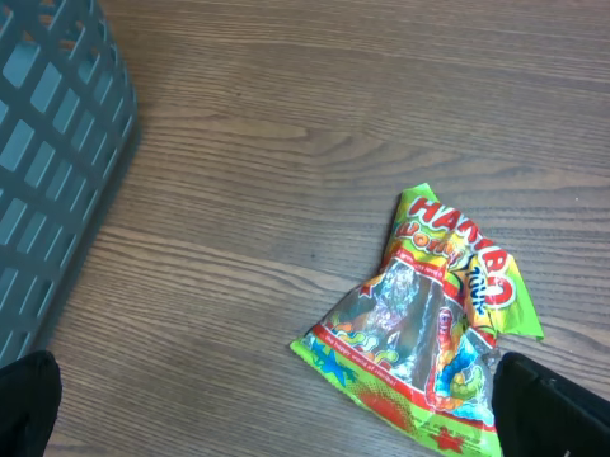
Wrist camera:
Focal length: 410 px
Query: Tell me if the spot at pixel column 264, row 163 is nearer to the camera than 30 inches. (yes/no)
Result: Yes
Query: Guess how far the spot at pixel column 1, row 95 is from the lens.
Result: 7 inches
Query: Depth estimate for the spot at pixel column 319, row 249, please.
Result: 13 inches
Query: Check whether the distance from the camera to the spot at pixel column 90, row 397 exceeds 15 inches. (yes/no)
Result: No
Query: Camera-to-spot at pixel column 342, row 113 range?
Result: 15 inches
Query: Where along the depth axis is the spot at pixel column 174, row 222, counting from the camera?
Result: 13 inches
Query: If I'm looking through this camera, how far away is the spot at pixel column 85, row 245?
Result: 13 inches
